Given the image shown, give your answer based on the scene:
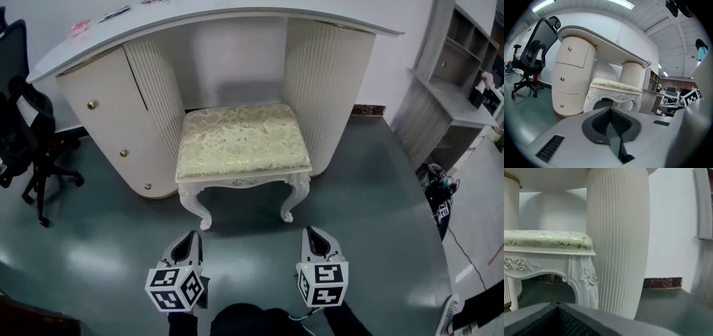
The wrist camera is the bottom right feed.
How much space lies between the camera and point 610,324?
0.081 meters

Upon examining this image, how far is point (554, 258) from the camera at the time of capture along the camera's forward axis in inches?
9.00

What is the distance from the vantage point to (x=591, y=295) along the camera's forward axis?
0.250m

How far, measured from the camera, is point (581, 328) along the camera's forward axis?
0.078 metres

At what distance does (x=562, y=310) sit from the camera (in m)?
0.092

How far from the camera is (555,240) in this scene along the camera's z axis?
219 mm

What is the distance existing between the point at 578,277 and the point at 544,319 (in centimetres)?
16.0

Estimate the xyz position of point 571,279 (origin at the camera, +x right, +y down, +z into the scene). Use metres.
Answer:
(-0.071, 0.056, 0.235)

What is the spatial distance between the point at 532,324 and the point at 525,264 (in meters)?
0.196

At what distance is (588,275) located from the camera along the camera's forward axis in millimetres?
242

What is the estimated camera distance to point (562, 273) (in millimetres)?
232

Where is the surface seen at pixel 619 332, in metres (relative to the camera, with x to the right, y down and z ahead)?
(0.010, 0.049, 0.073)

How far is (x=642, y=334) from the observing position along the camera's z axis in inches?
2.82

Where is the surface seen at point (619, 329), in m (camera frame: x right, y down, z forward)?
(0.010, 0.049, 0.076)
